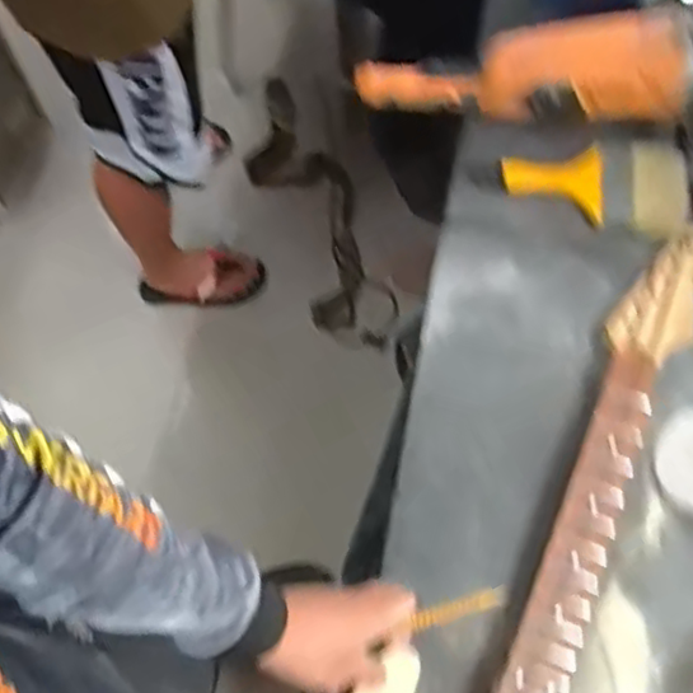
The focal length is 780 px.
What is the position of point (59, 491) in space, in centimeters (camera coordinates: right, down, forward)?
(-15.5, 7.9, 41.5)

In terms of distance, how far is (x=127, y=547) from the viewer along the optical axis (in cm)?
45.5

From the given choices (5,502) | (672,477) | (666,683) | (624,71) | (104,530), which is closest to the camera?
(5,502)

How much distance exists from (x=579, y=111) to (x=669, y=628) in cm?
51.9

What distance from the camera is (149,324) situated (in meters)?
1.66

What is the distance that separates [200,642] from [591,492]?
1.209 feet

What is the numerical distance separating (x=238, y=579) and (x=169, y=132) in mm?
793

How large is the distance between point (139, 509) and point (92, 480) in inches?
1.55

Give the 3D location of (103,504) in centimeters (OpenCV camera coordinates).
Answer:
(-14.1, 9.2, 44.6)

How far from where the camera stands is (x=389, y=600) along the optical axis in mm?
611

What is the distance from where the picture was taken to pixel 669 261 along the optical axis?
0.80 meters

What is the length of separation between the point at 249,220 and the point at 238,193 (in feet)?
0.21

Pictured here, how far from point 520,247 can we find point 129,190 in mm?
955

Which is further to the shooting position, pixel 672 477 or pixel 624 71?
pixel 624 71

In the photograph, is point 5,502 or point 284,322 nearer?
point 5,502

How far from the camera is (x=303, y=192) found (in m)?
1.78

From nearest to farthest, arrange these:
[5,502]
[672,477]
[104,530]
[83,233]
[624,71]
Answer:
[5,502]
[104,530]
[672,477]
[624,71]
[83,233]

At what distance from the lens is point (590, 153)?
2.822 ft

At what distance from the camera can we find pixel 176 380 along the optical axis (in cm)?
167.9

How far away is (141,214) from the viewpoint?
1.57 metres

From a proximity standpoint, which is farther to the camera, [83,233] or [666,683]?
[83,233]

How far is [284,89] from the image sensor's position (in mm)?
1761

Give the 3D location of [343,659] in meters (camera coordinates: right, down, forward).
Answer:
(-0.002, 0.242, 0.583)
